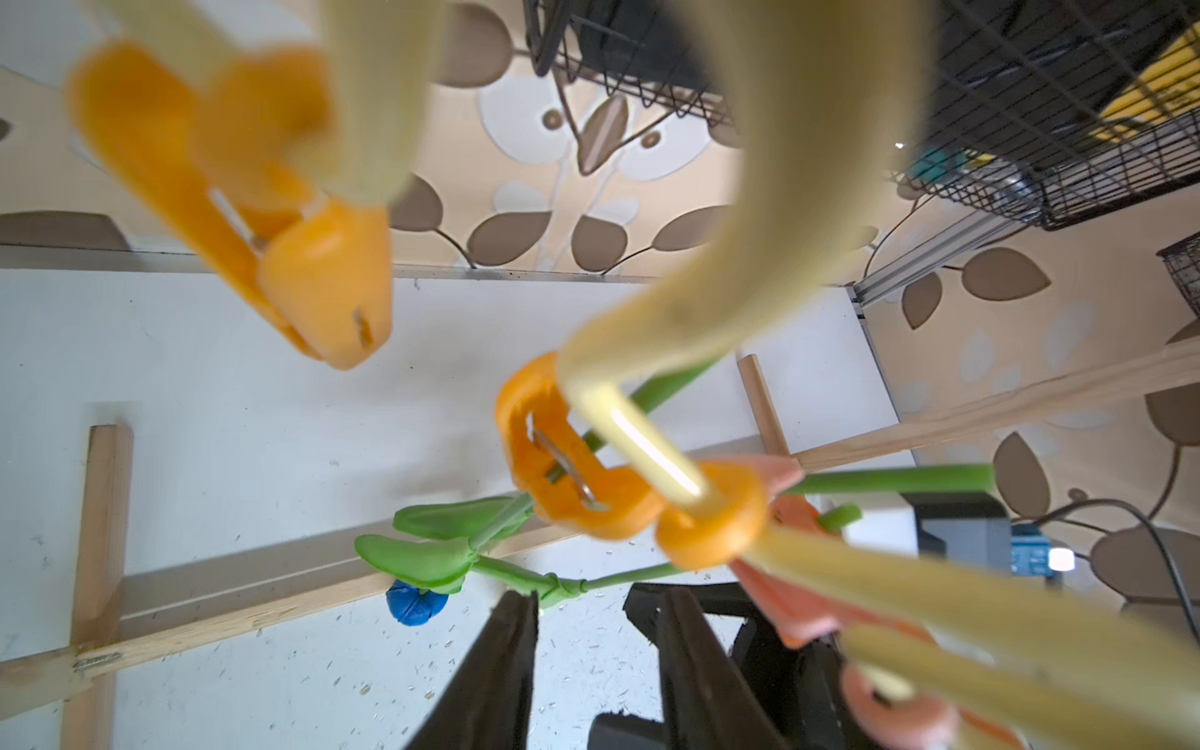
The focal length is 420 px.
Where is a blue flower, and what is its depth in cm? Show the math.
Pixel: (414, 605)
Opposite edges: (385, 597), (437, 613)
Apparent span = √((437 − 385)² + (613 − 597)²) = 54 px
Physical span ≈ 4.0 cm
Distance = focal length × physical span ÷ apparent span = 420 × 4.0 ÷ 54 = 31.1 cm
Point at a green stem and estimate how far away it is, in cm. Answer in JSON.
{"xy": [897, 480], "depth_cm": 13.7}
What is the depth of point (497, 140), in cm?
32.8
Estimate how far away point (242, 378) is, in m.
0.337
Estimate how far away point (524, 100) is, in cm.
30.3
